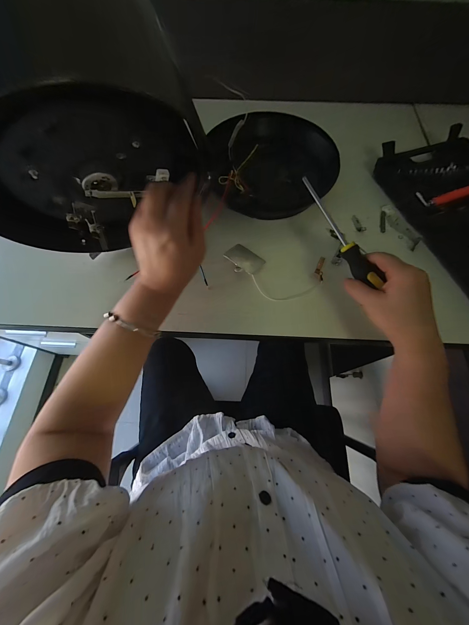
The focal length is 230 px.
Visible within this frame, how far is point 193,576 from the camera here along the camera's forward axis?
154mm

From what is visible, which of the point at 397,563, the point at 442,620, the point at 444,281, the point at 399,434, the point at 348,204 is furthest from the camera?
the point at 348,204

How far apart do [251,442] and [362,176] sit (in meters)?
0.530

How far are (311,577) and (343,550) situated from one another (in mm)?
30

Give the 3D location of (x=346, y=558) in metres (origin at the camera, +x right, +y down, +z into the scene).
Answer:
(0.082, 0.180, 0.171)

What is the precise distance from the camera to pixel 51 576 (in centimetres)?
15.0

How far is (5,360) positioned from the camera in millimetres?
909

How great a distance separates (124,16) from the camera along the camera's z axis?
0.220 m

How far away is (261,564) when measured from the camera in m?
0.179

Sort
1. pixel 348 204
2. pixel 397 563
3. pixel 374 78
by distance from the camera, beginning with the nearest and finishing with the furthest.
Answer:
pixel 397 563
pixel 348 204
pixel 374 78

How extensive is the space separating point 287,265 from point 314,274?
0.047 metres

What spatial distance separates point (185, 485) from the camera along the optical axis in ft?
0.719

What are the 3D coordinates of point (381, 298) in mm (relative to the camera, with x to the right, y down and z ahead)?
(159, -15, 252)

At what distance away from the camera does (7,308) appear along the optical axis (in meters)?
0.914

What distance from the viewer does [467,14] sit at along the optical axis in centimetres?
47.9

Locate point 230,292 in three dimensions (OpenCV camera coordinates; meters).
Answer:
(-0.006, -0.032, 0.376)

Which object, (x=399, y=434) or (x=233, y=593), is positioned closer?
(x=233, y=593)

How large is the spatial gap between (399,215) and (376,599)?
1.624 ft

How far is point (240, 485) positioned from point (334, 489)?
0.309ft

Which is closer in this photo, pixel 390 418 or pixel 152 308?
pixel 152 308

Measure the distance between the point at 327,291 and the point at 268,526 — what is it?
0.968 feet

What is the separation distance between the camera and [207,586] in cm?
15.9

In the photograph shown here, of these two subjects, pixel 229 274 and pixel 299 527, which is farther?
pixel 229 274
